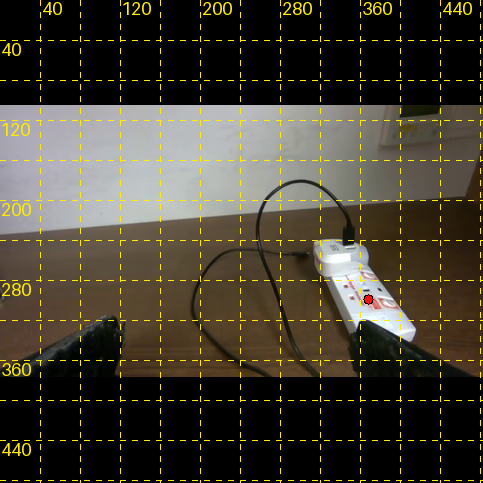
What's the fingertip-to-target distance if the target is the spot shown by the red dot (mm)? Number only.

262

